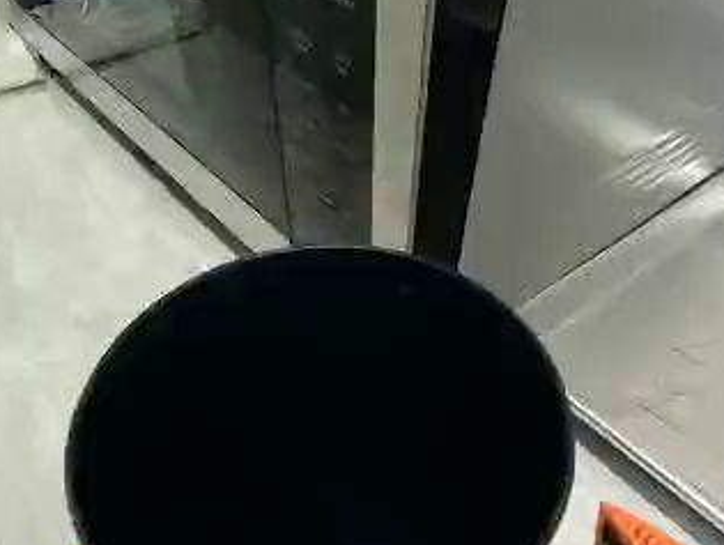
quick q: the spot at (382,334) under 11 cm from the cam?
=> no
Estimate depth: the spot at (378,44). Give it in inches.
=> The depth is 7.1 in.
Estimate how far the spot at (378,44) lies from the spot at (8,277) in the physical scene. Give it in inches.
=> Estimated: 12.4 in.
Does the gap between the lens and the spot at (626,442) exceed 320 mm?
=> no
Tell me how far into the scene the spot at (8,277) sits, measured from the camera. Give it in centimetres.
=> The camera is 37.6 cm from the spot at (8,277).
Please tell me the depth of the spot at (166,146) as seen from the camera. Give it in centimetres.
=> That's 38.6 cm.
